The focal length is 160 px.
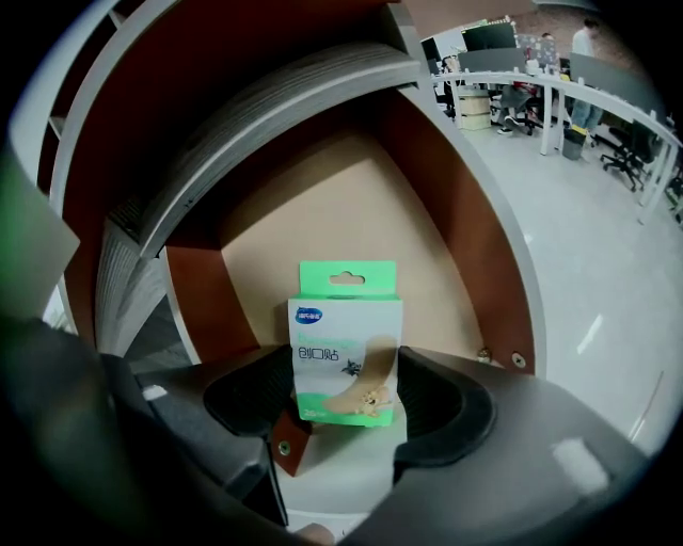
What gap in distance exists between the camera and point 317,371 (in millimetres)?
107

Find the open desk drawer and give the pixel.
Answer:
[319, 219]

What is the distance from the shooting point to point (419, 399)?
0.059m
